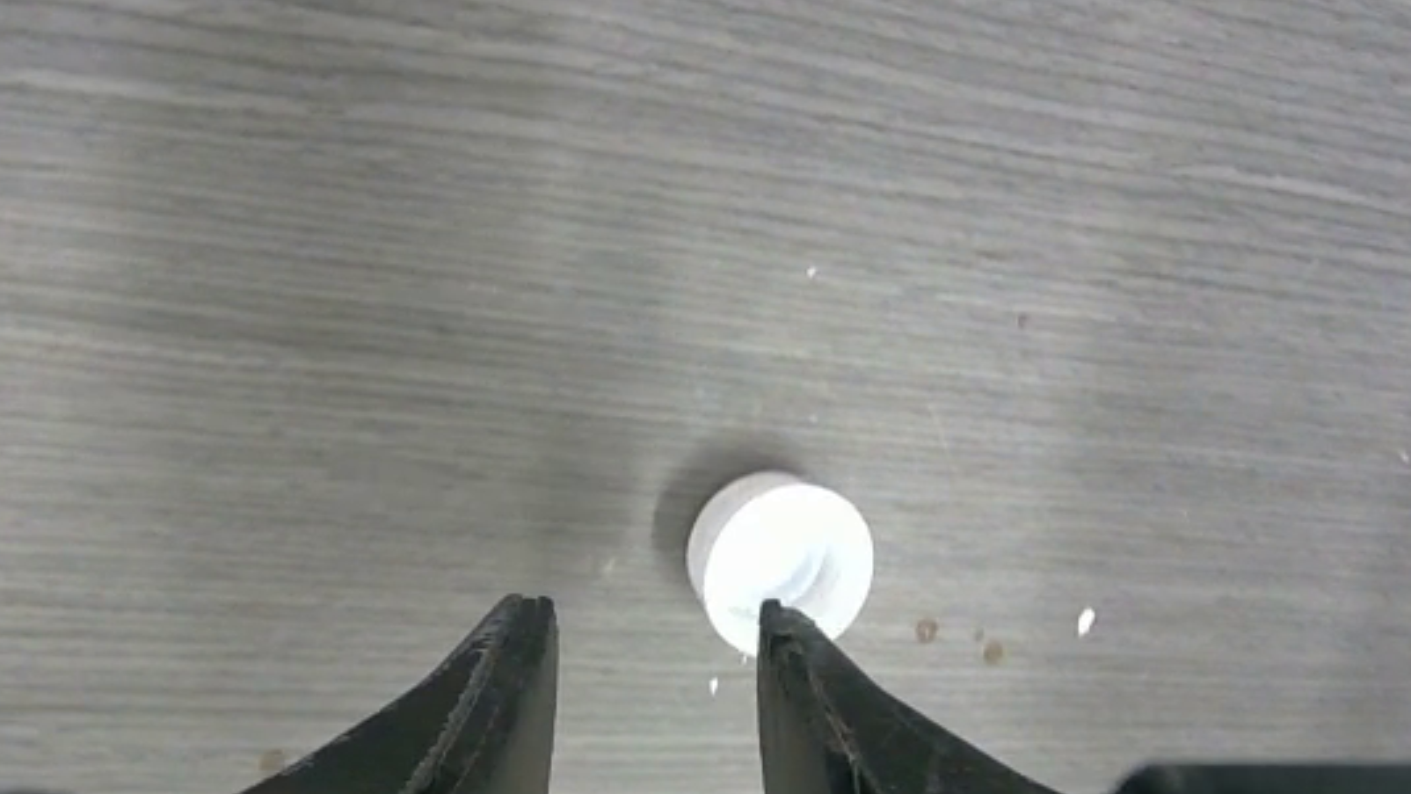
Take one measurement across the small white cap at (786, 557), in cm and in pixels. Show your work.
Actual size ≈ 3.3 cm
Edges: (689, 576), (870, 541)
Apparent size = √((870 − 689)² + (576 − 541)²) = 184 px
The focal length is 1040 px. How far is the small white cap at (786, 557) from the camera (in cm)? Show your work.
Distance from the camera = focal length × actual size / apparent size = 1040 × 3.3 / 184 = 18.7 cm
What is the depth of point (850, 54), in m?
0.170
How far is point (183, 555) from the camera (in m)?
0.166
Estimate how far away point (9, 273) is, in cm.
14.9
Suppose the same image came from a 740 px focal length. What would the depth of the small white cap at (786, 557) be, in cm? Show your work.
Distance from the camera = focal length × actual size / apparent size = 740 × 3.3 / 184 = 13.3 cm
